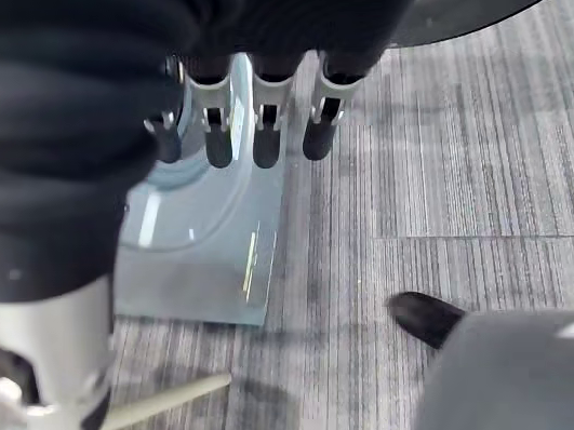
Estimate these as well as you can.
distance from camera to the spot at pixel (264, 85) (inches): 6.4
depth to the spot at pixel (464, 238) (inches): 23.6
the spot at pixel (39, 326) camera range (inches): 3.0
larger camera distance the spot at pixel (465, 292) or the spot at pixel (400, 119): spot at pixel (400, 119)
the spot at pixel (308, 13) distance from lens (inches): 3.0
